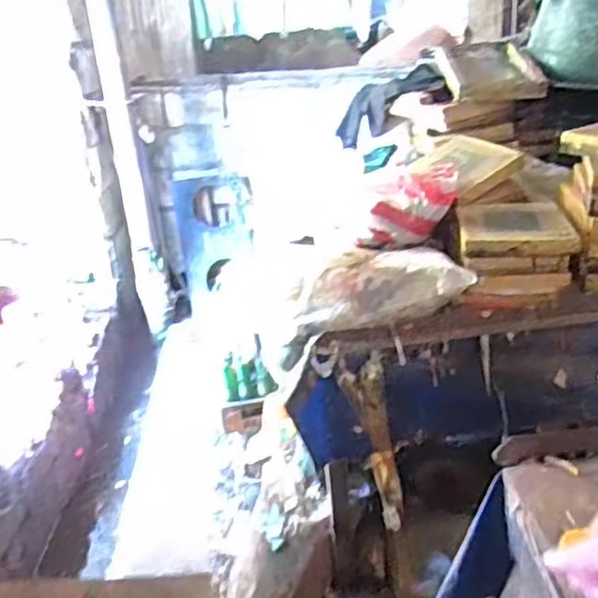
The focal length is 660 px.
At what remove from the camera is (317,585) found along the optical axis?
69.51 inches

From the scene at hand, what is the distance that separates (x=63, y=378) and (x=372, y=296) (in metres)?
1.798

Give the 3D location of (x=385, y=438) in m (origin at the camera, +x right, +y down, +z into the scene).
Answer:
(0.209, 0.336, 1.571)

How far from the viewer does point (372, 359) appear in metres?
1.469

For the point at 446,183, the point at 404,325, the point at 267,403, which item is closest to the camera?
the point at 404,325

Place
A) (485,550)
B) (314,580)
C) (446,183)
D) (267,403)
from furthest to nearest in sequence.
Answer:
(267,403)
(314,580)
(446,183)
(485,550)

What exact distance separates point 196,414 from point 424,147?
4.893ft

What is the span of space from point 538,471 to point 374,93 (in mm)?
1635

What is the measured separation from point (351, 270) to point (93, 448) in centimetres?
175.9

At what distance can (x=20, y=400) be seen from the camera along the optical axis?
2.465 meters

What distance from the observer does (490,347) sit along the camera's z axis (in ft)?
4.886

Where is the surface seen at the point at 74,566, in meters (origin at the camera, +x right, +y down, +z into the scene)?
(-0.823, 0.982, 2.413)

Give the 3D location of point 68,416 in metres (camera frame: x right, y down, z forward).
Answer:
(-0.955, 0.489, 2.740)

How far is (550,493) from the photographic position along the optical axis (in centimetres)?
97.9

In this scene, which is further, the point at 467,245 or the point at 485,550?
the point at 467,245

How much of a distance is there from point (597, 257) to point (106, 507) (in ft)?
6.719

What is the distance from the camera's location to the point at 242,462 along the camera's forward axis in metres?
2.206

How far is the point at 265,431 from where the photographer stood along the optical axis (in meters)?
2.141

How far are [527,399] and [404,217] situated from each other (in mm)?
519

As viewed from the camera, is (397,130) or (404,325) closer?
(404,325)

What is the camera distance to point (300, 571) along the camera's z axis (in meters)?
1.759

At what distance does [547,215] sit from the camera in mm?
1567

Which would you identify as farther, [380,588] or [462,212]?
[380,588]
